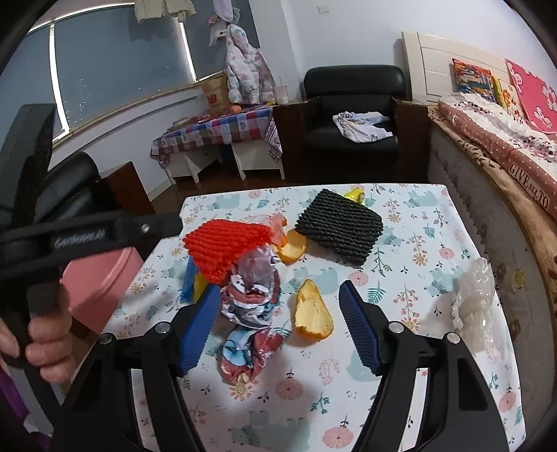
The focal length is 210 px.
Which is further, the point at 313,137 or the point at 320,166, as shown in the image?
the point at 320,166

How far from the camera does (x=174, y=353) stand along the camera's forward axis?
2.45 inches

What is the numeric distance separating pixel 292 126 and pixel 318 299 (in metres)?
1.190

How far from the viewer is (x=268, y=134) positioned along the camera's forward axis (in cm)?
126.9

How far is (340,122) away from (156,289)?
1.275 m

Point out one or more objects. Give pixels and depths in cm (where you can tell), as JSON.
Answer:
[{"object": "black foam net", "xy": [339, 226]}, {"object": "clear plastic wad", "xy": [475, 299]}, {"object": "flower-print table", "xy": [387, 408]}, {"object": "crumpled wrapper", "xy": [251, 303], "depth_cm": 16.0}]

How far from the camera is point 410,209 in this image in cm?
29.1

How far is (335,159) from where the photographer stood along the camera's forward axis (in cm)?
118.4

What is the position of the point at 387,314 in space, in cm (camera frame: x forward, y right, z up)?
(18.1, 10.7, -8.4)

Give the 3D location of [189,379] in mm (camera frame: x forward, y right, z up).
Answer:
(159, -88, -148)

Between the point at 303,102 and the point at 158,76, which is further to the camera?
the point at 158,76

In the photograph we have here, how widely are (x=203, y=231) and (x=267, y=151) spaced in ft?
4.428

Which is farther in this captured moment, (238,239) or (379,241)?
(379,241)

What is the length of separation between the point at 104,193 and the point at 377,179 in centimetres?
160.7

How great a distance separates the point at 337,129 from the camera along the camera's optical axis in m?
1.131

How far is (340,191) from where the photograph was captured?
13.85 inches

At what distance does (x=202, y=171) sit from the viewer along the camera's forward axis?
2.087 metres

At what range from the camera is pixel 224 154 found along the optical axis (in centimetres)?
210.9
